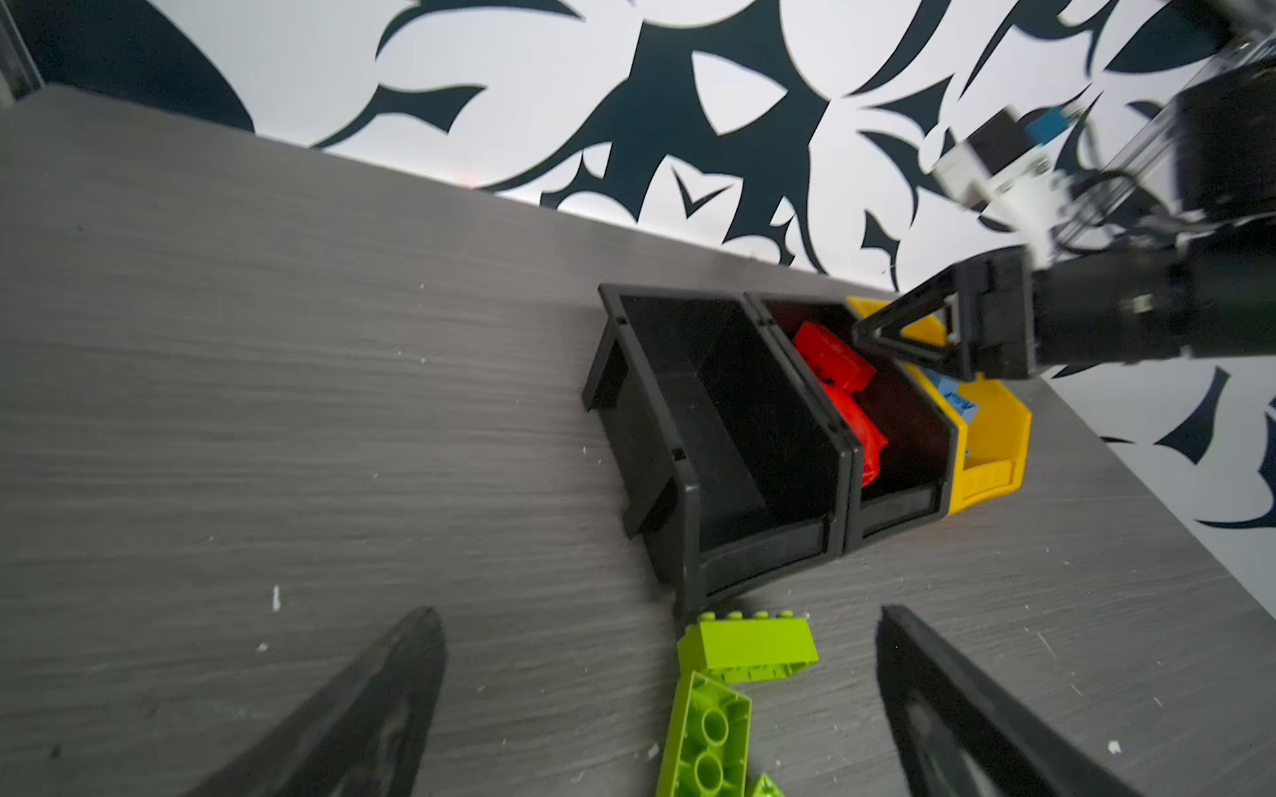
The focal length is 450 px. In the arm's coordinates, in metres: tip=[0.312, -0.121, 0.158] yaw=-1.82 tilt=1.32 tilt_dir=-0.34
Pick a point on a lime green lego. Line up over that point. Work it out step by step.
Lime green lego: pixel (706, 742)
Going straight down, the gripper lands at: (532, 775)
Error right in the image ≈ 0.071 m
Error up in the image ≈ 0.010 m
Image right, in the arm's axes = (cos(yaw), sin(yaw)) = (cos(-1.82), sin(-1.82)) = (-0.247, -0.969)
Image up, in the arm's axes = (-sin(yaw), cos(yaw)) = (0.969, -0.247)
Move = error right × image right + error up × image up = 0.071 × (-0.247, -0.969) + 0.010 × (0.969, -0.247) = (-0.008, -0.071) m
New position = tip + move = (0.312, -0.121) + (-0.008, -0.071) = (0.304, -0.192) m
Length of the move = √((-0.008)² + (-0.071)²) = 0.071 m
Lined up before the move (within 0.02 m)? 0.071 ≥ 0.02, so no
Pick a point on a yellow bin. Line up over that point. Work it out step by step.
Yellow bin: pixel (994, 438)
Going straight down, the gripper lands at: (532, 775)
Error right in the image ≈ 0.360 m
Error up in the image ≈ 0.228 m
Image right, in the arm's axes = (cos(yaw), sin(yaw)) = (cos(-1.82), sin(-1.82)) = (-0.247, -0.969)
Image up, in the arm's axes = (-sin(yaw), cos(yaw)) = (0.969, -0.247)
Move = error right × image right + error up × image up = 0.360 × (-0.247, -0.969) + 0.228 × (0.969, -0.247) = (0.132, -0.405) m
New position = tip + move = (0.312, -0.121) + (0.132, -0.405) = (0.444, -0.526) m
Length of the move = √(0.132² + (-0.405)²) = 0.426 m
Lined up before the move (within 0.02 m)? 0.426 ≥ 0.02, so no
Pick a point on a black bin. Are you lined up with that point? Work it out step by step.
Black bin: pixel (733, 460)
Going straight down, the gripper lands at: (532, 775)
Error right in the image ≈ 0.113 m
Error up in the image ≈ 0.174 m
Image right, in the arm's axes = (cos(yaw), sin(yaw)) = (cos(-1.82), sin(-1.82)) = (-0.247, -0.969)
Image up, in the arm's axes = (-sin(yaw), cos(yaw)) = (0.969, -0.247)
Move = error right × image right + error up × image up = 0.113 × (-0.247, -0.969) + 0.174 × (0.969, -0.247) = (0.141, -0.152) m
New position = tip + move = (0.312, -0.121) + (0.141, -0.152) = (0.453, -0.273) m
Length of the move = √(0.141² + (-0.152)²) = 0.207 m
Lined up (within 0.02 m)? 0.207 ≥ 0.02, so no
